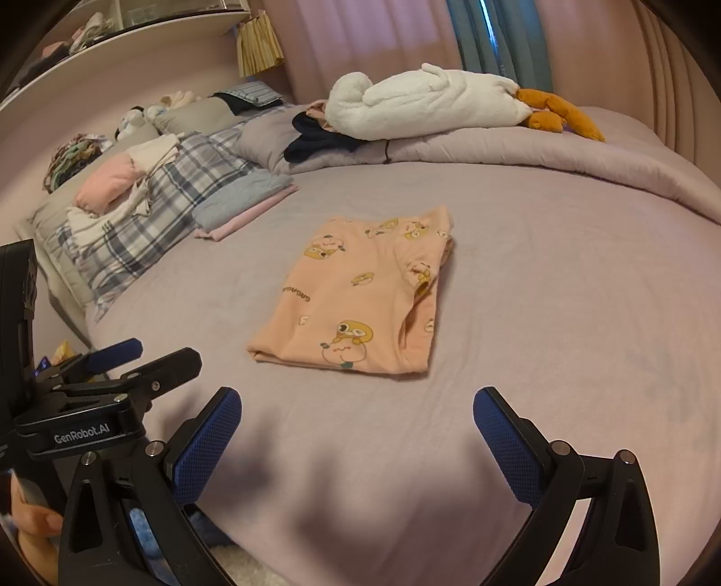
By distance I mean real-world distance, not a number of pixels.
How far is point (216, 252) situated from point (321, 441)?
0.469m

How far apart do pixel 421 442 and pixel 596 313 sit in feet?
0.669

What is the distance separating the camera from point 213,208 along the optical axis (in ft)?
1.876

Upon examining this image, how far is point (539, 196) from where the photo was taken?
37.1cm

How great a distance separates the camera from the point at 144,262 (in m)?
0.587

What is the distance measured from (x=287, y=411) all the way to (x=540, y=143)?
65.1 centimetres

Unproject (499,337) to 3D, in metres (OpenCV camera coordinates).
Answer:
(0.117, 0.023, 0.212)

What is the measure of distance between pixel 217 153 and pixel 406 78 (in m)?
0.669

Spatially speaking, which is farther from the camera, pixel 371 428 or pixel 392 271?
pixel 392 271

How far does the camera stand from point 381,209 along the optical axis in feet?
1.455

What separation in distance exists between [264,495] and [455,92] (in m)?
0.760

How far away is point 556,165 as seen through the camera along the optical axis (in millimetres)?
417

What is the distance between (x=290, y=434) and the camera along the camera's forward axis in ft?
0.641

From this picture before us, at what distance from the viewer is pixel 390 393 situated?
0.668 ft

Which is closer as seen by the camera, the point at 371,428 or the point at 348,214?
the point at 371,428

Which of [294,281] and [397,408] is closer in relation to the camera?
[397,408]

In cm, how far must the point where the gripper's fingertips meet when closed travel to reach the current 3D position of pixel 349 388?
9.0

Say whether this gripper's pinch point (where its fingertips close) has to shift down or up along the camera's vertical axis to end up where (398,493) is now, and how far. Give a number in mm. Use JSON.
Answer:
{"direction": "down", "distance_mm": 79}

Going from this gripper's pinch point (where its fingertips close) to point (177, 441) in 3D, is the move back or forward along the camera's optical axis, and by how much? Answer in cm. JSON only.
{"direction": "back", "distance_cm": 6.3}

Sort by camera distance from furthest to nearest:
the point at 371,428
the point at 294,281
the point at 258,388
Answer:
the point at 294,281, the point at 258,388, the point at 371,428

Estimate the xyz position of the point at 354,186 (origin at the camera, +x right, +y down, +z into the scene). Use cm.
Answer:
(-1.1, -27.1, 56.7)

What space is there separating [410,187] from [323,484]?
499mm

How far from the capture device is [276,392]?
22.8cm

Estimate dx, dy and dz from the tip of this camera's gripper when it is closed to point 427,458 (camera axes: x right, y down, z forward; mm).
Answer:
(43, 60, 30)

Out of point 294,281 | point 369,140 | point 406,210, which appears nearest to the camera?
point 294,281

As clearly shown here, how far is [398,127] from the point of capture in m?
0.542

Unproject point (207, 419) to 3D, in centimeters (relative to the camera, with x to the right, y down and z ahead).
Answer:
(-5.2, 3.8, 8.0)
